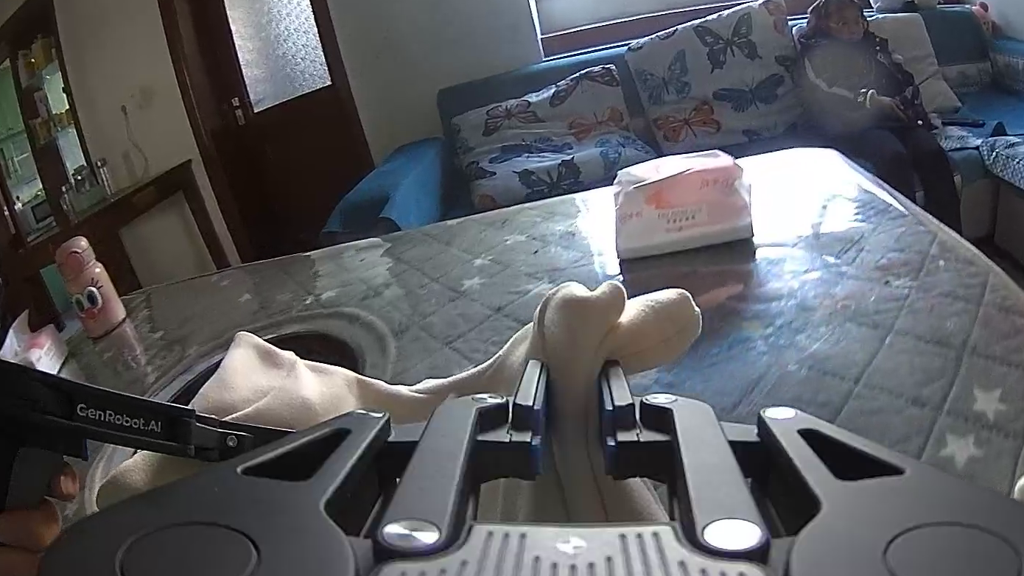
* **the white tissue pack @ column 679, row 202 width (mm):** 111
